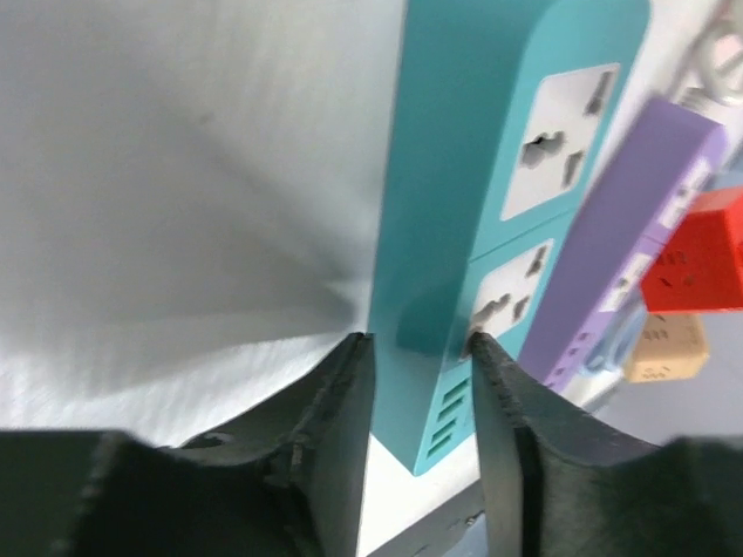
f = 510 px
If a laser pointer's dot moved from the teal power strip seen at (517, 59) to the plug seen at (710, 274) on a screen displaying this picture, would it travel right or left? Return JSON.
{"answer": "right"}

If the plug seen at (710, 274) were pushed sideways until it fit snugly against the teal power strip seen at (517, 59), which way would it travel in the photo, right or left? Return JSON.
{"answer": "left"}

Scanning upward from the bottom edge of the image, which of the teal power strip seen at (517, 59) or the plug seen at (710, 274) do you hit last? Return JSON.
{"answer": "the teal power strip"}

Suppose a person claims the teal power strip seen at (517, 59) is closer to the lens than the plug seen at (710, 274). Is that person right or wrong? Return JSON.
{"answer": "right"}

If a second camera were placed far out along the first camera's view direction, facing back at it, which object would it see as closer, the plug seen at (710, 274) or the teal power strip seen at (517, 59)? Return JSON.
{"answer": "the plug"}

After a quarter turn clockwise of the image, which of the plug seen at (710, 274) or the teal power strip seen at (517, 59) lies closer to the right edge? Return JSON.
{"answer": "the teal power strip"}

